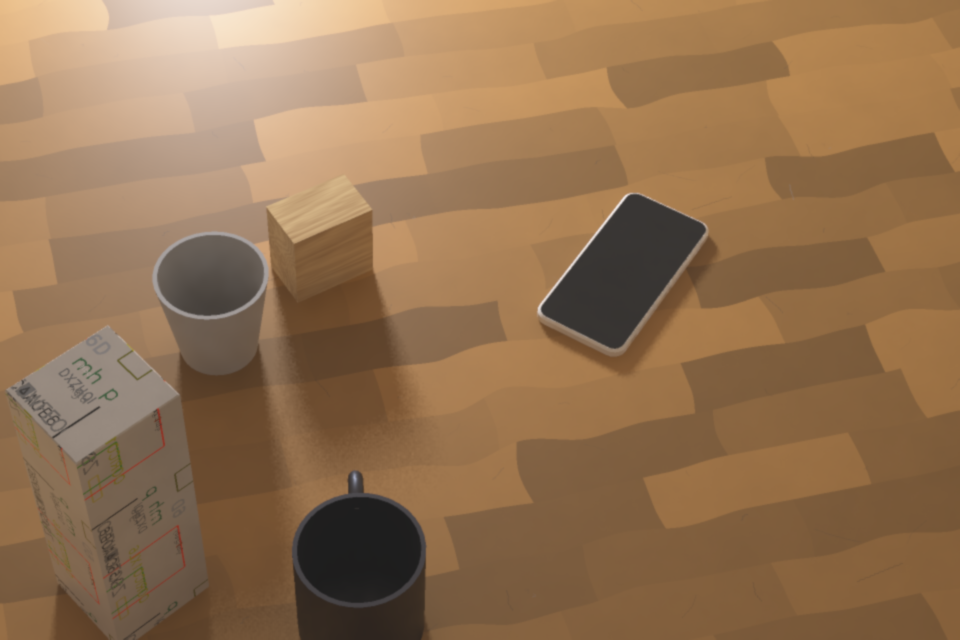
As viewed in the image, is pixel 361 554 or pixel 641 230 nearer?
pixel 361 554

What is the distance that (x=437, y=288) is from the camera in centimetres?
136.7

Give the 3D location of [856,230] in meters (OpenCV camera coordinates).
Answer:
(0.291, -0.069, 1.419)

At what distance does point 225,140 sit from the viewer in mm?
1456

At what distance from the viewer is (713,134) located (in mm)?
1479

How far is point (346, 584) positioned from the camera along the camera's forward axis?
1200mm

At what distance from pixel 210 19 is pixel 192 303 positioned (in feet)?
1.078

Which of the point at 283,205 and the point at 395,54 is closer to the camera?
the point at 283,205

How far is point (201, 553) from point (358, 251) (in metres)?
0.286

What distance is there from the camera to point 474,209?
1.418m

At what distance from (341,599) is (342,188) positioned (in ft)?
1.027

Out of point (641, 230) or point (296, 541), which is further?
point (641, 230)

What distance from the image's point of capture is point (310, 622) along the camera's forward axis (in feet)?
3.716

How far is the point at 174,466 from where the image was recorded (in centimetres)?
107.9

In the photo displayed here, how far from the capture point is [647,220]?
1.406m

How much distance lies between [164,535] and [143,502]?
4.7 centimetres

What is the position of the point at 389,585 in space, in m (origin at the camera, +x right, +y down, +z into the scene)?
(-0.059, 0.173, 1.201)
